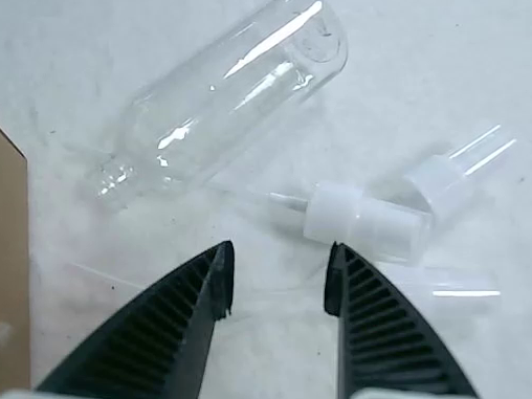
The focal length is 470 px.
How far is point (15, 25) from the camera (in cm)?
23.9
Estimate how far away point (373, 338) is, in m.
0.100
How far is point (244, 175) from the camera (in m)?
0.203
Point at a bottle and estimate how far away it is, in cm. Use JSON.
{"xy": [189, 124], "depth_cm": 21.2}
